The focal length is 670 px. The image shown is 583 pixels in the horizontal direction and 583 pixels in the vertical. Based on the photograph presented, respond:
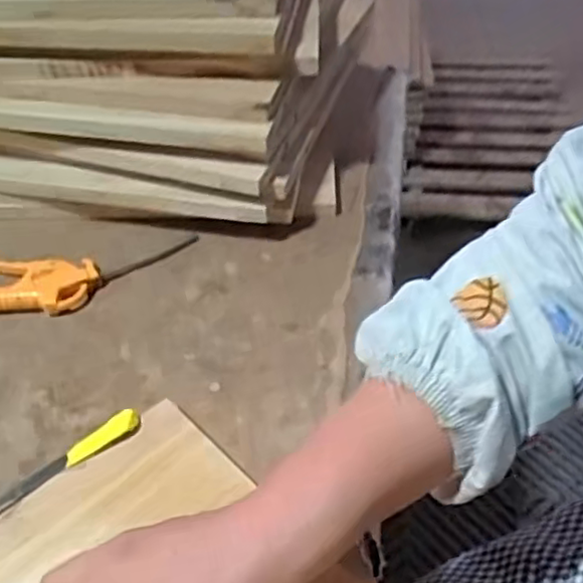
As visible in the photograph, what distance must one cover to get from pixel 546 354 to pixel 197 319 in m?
0.296

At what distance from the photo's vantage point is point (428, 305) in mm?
319

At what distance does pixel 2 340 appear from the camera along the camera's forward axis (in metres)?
0.519

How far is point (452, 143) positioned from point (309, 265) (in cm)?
136.6

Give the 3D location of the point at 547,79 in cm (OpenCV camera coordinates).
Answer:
(74.4, -61.7, 196.4)

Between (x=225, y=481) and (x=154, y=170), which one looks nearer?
(x=225, y=481)

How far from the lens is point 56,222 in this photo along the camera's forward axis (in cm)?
62.4

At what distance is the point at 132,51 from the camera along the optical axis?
54.2cm

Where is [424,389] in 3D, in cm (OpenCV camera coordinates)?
(6.1, 4.5, 30.8)

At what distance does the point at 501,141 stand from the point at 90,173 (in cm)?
146.5

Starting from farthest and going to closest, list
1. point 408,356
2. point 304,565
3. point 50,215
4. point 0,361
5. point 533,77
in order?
point 533,77 → point 50,215 → point 0,361 → point 408,356 → point 304,565

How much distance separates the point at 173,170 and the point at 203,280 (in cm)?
9.8

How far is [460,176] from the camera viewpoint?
5.707 ft

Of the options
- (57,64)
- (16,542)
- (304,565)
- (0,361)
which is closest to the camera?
(304,565)

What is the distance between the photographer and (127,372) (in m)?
0.496

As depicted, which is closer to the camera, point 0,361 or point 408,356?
point 408,356

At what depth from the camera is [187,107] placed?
0.549 meters

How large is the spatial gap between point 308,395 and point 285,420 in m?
0.025

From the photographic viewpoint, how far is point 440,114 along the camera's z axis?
1.869 m

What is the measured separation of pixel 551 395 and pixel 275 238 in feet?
1.081

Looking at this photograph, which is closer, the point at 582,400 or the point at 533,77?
the point at 582,400

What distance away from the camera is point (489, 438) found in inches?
11.76

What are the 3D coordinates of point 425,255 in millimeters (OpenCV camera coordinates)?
(317, -85, 1596)
